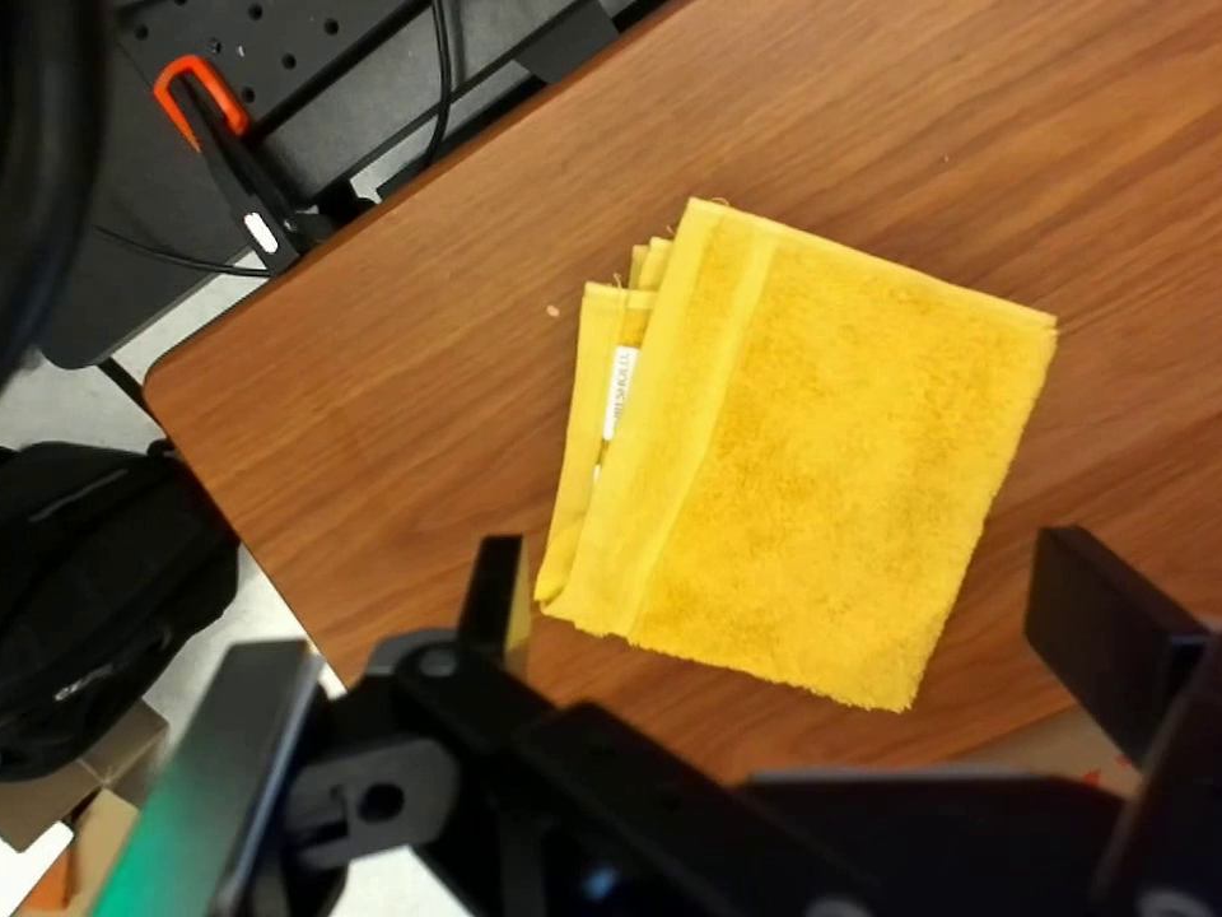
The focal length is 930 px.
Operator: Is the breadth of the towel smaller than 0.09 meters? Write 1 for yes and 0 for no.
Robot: 0
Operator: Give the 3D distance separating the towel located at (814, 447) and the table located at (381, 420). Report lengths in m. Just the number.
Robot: 0.196
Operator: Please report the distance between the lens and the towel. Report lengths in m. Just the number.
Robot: 0.395
